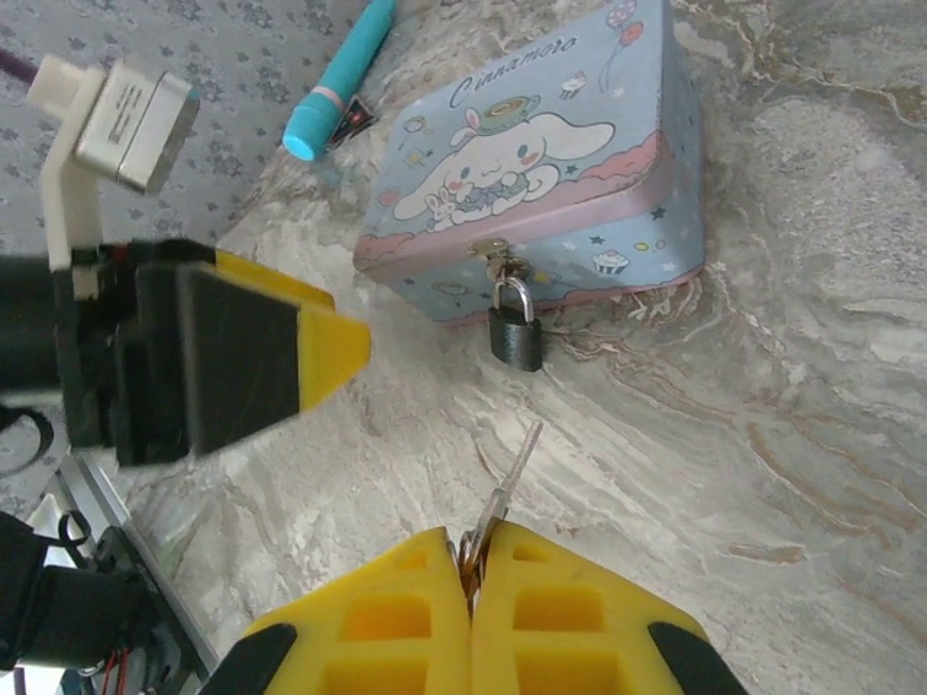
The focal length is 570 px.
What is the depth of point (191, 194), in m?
0.681
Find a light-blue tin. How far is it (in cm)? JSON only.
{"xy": [543, 159], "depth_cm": 25.9}
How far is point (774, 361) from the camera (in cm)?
23.3
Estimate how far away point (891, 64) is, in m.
0.261
